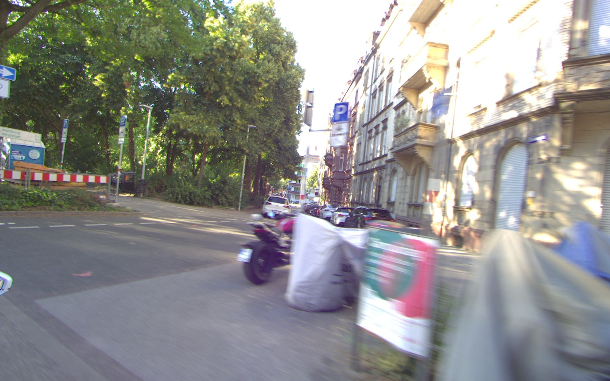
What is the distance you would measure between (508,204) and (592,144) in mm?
2818

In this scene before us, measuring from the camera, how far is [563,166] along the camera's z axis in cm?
847

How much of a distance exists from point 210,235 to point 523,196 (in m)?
9.52

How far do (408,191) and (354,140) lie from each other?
60.0 ft

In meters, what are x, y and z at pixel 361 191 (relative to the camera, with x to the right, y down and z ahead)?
(5.20, -0.64, 29.63)

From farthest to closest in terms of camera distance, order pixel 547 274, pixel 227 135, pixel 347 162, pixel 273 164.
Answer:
pixel 273 164
pixel 347 162
pixel 227 135
pixel 547 274

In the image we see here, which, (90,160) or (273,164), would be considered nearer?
(90,160)

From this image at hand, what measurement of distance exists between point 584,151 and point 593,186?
91cm

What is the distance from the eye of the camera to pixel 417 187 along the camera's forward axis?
1708 cm

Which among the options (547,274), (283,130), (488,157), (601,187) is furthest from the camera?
(283,130)

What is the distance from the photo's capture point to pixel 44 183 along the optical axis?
10980mm

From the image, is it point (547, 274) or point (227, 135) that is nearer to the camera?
point (547, 274)

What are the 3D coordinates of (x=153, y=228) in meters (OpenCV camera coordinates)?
(-4.19, 0.78, 8.60)

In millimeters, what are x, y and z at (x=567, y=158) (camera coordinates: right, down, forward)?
(7012, -1037, 8432)

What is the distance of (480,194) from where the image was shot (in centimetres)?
1149

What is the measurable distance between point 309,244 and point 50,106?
29.0m

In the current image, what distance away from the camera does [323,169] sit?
61.3 metres

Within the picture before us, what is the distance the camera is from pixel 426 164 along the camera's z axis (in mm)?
16101

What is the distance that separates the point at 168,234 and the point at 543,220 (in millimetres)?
10155

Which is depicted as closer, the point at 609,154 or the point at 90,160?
the point at 609,154

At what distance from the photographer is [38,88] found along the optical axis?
20.2 metres

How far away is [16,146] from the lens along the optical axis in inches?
510

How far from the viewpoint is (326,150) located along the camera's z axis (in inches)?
2396
